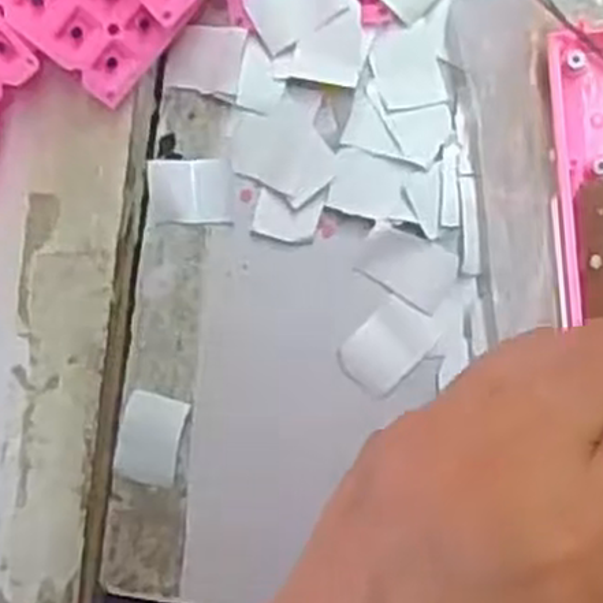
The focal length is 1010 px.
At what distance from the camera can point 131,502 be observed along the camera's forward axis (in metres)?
0.33

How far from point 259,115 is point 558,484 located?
0.516 feet

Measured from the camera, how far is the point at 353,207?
0.31 metres

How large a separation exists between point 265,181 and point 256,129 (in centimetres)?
1.7

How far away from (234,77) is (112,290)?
76mm

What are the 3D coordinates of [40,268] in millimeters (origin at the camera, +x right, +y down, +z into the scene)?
(-81, -11, 318)

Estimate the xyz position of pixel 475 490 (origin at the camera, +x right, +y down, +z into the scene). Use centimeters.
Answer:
(3.6, 3.9, 21.4)

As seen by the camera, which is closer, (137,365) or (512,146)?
(512,146)

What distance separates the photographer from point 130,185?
31.4 cm

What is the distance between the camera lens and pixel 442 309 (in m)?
0.31

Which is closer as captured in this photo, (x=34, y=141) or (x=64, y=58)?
(x=64, y=58)

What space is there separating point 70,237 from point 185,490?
88 mm

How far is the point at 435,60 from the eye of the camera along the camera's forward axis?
0.30 meters

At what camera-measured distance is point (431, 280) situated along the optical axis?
0.31 meters

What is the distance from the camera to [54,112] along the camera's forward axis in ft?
1.03

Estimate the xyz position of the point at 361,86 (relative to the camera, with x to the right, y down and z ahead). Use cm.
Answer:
(1.9, -6.6, 30.6)

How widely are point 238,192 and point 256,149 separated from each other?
1.5 centimetres

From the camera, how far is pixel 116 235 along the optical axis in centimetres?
31.3

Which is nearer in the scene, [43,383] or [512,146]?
[512,146]

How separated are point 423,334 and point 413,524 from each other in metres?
0.10

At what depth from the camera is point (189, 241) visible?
32.5cm
